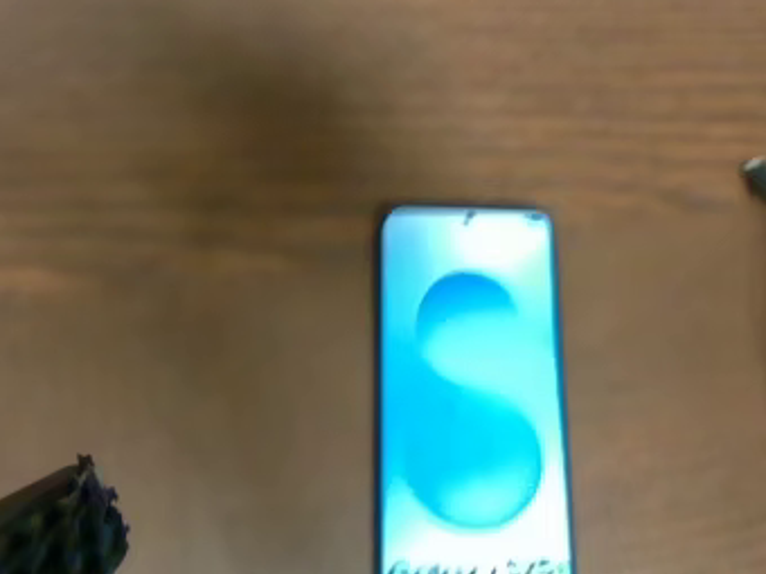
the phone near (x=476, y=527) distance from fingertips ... 0.195 m.
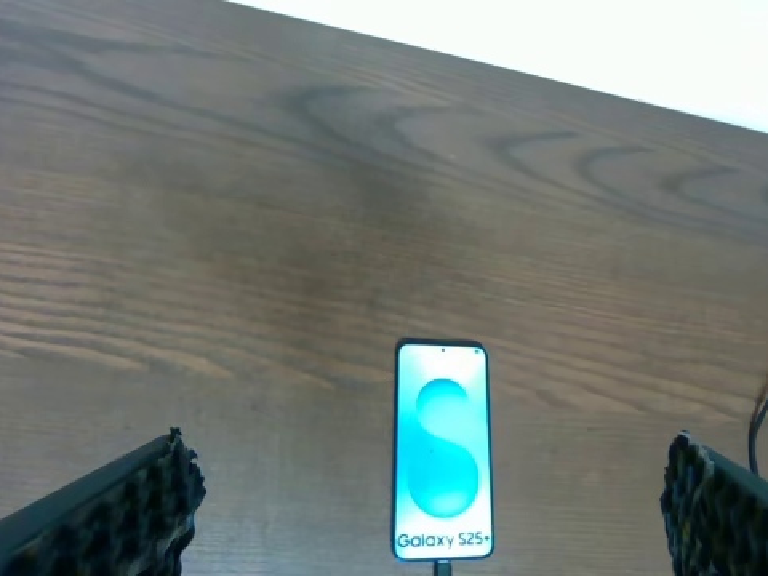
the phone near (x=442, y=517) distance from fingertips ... 0.316 m.
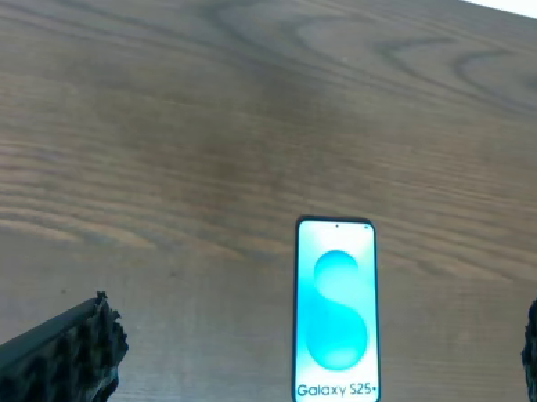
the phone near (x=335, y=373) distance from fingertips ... 0.316 m.
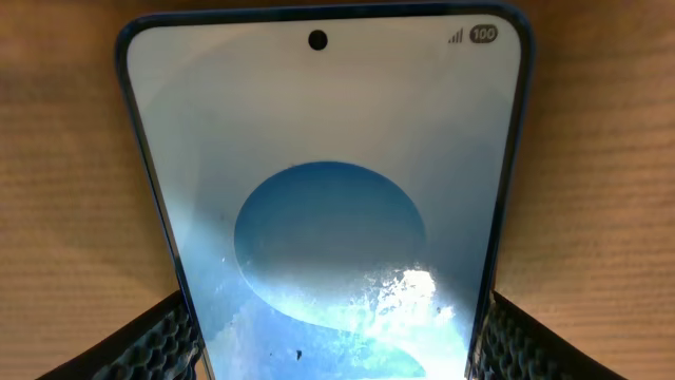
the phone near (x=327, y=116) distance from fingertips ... 0.056 m.
